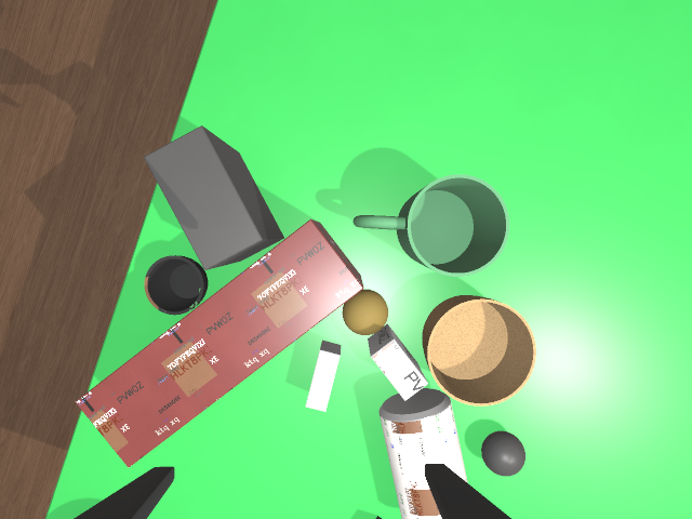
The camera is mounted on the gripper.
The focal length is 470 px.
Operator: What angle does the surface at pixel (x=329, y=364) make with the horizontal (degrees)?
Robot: about 0°
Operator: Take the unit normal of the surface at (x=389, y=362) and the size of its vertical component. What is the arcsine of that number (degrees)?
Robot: about 90°
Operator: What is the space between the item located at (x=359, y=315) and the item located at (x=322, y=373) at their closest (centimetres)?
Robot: about 2.1 centimetres
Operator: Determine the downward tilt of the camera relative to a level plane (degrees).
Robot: about 87°
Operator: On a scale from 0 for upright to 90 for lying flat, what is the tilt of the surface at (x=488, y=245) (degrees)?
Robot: about 1°
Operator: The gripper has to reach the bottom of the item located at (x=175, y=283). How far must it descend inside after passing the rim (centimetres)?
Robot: about 3.4 centimetres
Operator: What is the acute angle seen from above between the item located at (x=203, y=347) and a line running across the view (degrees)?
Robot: about 38°
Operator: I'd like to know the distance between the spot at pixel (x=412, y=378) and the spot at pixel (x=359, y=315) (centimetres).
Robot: about 7.1 centimetres
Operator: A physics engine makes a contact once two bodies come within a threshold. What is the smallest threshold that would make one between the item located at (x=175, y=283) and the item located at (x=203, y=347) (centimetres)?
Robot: about 0.7 centimetres
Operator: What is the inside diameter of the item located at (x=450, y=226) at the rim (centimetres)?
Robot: about 7.3 centimetres
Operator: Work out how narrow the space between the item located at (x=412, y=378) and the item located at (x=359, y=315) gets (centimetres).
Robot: about 0.4 centimetres
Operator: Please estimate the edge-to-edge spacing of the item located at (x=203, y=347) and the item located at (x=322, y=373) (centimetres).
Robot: about 2.8 centimetres
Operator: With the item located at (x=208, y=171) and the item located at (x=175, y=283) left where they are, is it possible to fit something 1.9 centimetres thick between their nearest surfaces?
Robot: yep
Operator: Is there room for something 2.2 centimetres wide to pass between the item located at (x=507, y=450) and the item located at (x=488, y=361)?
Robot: yep
